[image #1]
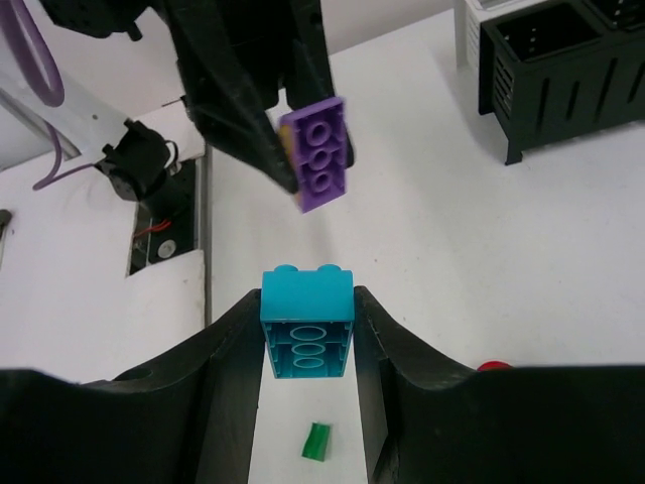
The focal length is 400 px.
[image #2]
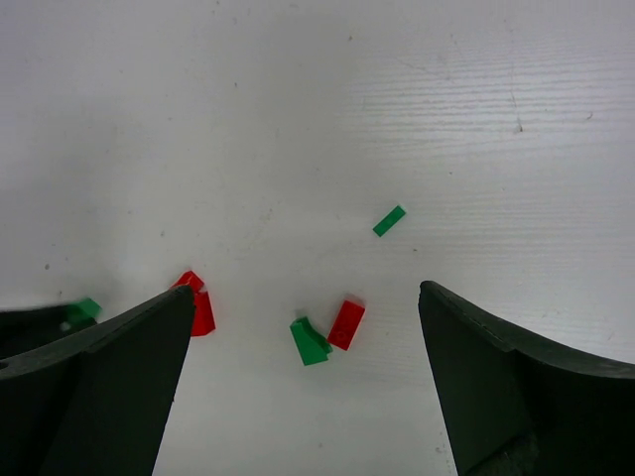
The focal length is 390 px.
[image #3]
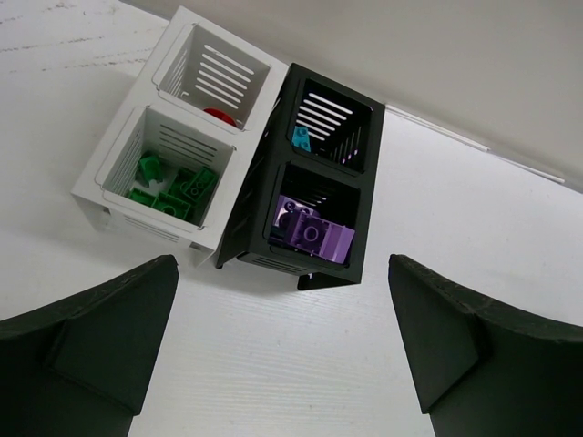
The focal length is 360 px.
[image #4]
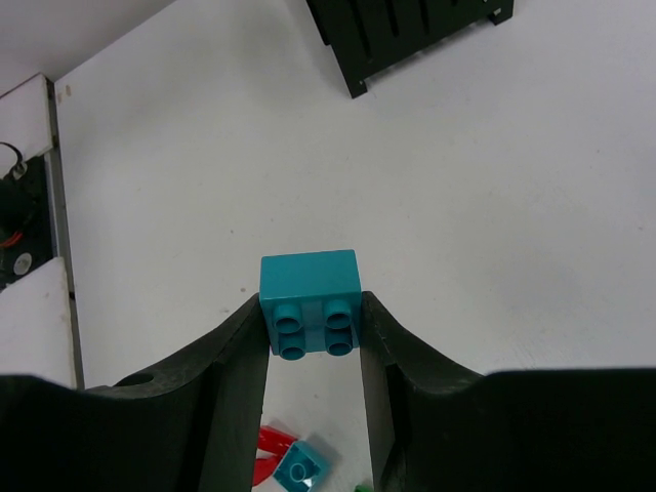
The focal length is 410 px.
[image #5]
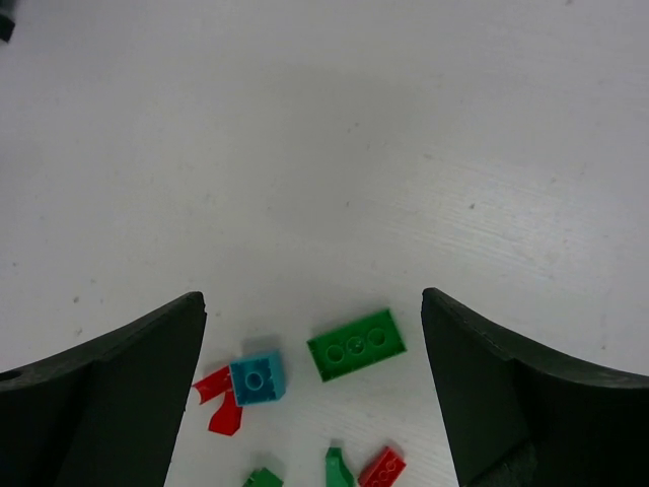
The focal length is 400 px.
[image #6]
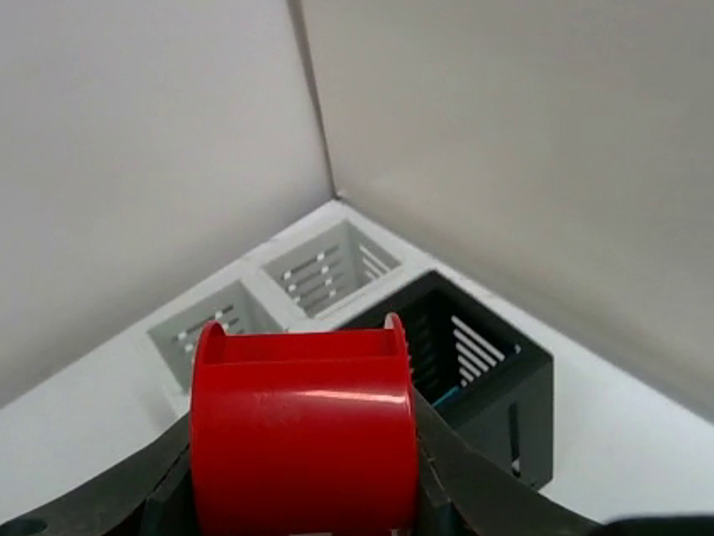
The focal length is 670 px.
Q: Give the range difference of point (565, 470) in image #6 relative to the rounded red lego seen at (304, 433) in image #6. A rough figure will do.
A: 363 millimeters
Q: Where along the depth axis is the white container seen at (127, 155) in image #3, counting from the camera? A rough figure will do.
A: 283 millimeters
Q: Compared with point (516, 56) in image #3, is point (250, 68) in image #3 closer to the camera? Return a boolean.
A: true
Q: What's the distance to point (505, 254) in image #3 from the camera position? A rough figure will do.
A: 574 millimeters
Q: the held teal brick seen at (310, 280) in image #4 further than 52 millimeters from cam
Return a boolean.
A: true
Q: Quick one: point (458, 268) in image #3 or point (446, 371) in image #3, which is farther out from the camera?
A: point (458, 268) in image #3
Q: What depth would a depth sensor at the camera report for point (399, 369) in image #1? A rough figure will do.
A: 74 millimeters
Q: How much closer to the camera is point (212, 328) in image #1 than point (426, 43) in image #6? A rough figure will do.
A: 442 millimeters
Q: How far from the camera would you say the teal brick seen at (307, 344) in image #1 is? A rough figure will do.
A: 148 millimeters
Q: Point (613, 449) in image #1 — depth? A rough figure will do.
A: 30 millimeters
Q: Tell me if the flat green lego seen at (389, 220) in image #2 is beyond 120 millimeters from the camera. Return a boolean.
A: true
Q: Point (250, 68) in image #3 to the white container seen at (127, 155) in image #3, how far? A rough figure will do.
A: 140 millimeters
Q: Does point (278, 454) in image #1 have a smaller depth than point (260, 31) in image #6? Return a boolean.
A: true
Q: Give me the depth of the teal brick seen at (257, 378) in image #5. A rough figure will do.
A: 281 millimeters
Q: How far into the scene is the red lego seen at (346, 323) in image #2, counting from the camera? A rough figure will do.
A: 272 millimeters
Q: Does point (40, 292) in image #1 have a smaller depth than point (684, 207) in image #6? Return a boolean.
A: false
